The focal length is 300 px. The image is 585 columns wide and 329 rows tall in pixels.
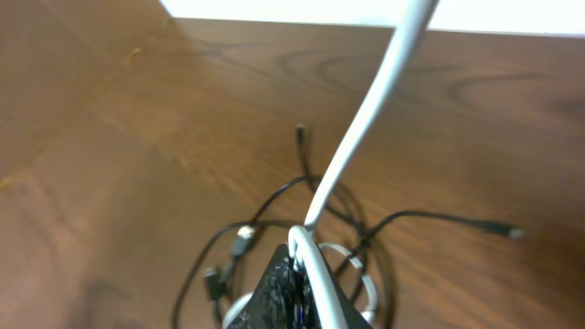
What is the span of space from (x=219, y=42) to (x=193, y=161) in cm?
31.9

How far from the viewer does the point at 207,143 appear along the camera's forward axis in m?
0.484

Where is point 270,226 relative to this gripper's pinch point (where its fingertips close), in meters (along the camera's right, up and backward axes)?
(-0.023, -0.041, -0.262)

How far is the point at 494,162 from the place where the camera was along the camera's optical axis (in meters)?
0.295

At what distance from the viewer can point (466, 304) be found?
0.244 m

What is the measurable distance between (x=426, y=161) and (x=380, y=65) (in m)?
0.173

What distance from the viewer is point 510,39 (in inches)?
14.25

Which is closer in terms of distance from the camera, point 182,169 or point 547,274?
point 547,274

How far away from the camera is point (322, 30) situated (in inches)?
20.68

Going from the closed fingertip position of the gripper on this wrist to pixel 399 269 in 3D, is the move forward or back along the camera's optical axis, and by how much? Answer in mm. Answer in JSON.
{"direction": "forward", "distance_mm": 183}

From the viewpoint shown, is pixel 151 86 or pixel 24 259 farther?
pixel 151 86

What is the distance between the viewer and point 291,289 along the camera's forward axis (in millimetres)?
74

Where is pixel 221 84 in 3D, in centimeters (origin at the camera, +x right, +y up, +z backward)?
(-12.9, 14.9, -56.1)

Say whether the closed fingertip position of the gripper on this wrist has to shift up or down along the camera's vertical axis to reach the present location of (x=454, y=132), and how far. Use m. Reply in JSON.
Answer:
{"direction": "up", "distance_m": 0.069}

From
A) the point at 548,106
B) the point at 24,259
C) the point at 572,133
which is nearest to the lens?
the point at 572,133

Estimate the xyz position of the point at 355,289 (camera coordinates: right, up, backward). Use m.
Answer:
(0.063, -0.121, -0.284)

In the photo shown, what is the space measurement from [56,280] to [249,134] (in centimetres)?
37.4

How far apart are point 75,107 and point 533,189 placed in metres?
0.935

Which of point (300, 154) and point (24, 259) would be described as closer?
point (300, 154)

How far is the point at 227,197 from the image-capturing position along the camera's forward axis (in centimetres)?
40.7

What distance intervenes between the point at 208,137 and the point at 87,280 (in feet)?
0.900

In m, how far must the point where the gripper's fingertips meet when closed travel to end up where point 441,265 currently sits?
0.227

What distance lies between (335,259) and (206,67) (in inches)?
19.11

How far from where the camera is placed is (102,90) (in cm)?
76.0

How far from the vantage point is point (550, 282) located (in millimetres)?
231

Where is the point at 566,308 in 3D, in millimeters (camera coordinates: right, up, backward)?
(207, -109, -221)

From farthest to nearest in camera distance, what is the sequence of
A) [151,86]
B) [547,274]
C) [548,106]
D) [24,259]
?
[151,86]
[24,259]
[548,106]
[547,274]
